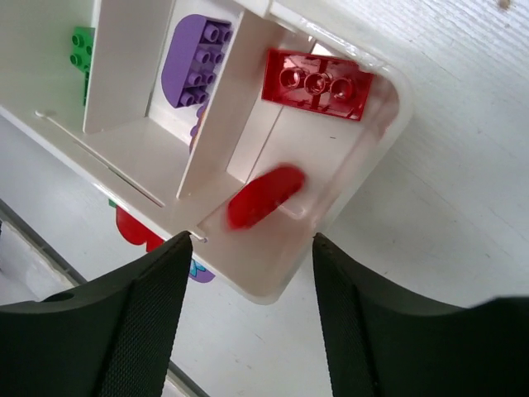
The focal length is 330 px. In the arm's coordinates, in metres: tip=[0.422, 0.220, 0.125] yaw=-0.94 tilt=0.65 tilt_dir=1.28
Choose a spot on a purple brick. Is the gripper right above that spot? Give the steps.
Purple brick: pixel (201, 36)
Going straight down, the gripper lands at: (317, 175)
Offset right in the picture ≈ -0.070 m
Offset up in the picture ≈ 0.092 m
Picture right, in the arm's axes = (cos(yaw), sin(yaw)) = (cos(-0.94), sin(-0.94)) = (0.590, -0.808)
Picture up, in the arm's axes = (-sin(yaw), cos(yaw)) = (0.808, 0.590)
Move = offset right × picture right + offset up × picture up = -0.070 × (0.590, -0.808) + 0.092 × (0.808, 0.590) = (0.033, 0.111) m
Goal = tip + move = (0.422, 0.220) + (0.033, 0.111) = (0.455, 0.331) m
Distance to move = √(0.033² + 0.111²) = 0.116 m
Lined up (within 0.02 m)? 0.116 ≥ 0.02, so no
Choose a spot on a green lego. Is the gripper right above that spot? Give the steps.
Green lego: pixel (83, 35)
Going straight down, the gripper lands at: (317, 175)
Offset right in the picture ≈ -0.191 m
Offset up in the picture ≈ 0.099 m
Picture right, in the arm's axes = (cos(yaw), sin(yaw)) = (cos(-0.94), sin(-0.94)) = (0.590, -0.808)
Picture up, in the arm's axes = (-sin(yaw), cos(yaw)) = (0.808, 0.590)
Move = offset right × picture right + offset up × picture up = -0.191 × (0.590, -0.808) + 0.099 × (0.808, 0.590) = (-0.033, 0.213) m
Goal = tip + move = (0.422, 0.220) + (-0.033, 0.213) = (0.389, 0.433) m
Distance to move = √((-0.033)² + 0.213²) = 0.216 m
Lined up (within 0.02 m)? 0.216 ≥ 0.02, so no
